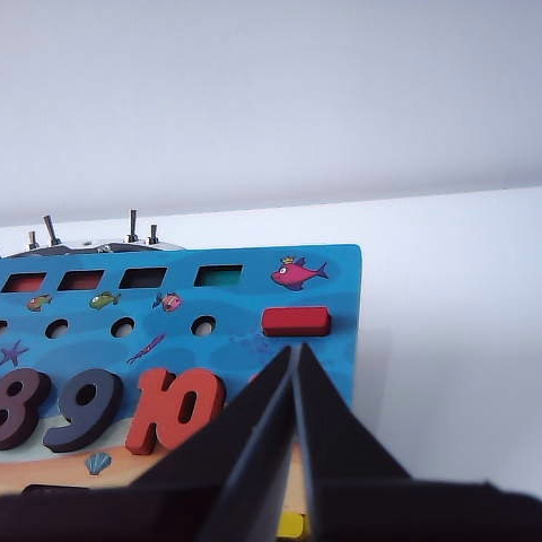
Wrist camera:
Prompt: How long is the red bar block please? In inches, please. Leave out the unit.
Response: 1.3

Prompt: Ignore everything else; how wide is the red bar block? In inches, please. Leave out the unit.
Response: 0.5

